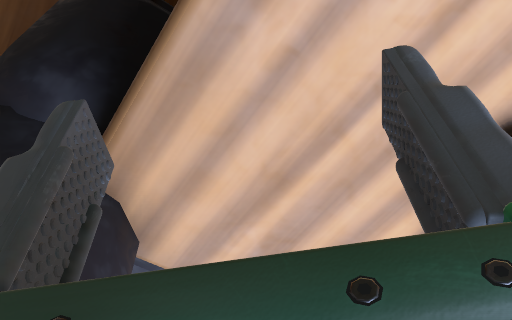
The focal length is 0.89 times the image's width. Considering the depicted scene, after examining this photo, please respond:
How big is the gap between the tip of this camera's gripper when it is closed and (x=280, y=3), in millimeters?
176

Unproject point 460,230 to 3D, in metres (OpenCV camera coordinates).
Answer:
(0.030, 0.010, 0.066)

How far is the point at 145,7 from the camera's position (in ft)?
1.887

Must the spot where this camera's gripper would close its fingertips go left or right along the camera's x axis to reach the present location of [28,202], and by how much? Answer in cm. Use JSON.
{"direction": "left", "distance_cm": 4.8}

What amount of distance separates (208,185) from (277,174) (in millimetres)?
61

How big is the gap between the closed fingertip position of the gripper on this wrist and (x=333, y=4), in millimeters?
184

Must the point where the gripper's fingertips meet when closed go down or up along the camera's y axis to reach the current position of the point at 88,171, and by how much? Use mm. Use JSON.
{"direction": "down", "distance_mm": 20}

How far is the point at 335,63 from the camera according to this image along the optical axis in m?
0.329

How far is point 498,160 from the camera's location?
0.296 ft

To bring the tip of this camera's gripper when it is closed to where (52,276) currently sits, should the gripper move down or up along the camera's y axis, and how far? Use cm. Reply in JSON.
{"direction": "down", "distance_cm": 4.5}

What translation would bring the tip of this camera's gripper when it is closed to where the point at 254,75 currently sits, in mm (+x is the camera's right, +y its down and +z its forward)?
(5, -46, 182)

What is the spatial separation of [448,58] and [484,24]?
31 millimetres

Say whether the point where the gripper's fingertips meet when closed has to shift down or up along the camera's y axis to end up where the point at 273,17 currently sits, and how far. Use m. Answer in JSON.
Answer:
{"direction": "up", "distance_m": 0.080}

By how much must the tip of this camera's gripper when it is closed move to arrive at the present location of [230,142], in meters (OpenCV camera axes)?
(-0.015, 0.002, 0.217)

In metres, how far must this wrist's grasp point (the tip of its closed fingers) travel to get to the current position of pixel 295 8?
0.178

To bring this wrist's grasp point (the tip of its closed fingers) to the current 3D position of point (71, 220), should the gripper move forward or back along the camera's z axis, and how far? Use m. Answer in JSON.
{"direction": "back", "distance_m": 0.026}

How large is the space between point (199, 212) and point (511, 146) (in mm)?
341

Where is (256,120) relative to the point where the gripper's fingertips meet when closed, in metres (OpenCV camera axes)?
(0.006, -0.015, 0.205)

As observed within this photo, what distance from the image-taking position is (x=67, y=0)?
0.567 m

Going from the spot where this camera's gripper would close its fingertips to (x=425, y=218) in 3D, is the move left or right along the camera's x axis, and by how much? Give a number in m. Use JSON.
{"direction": "right", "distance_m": 0.048}
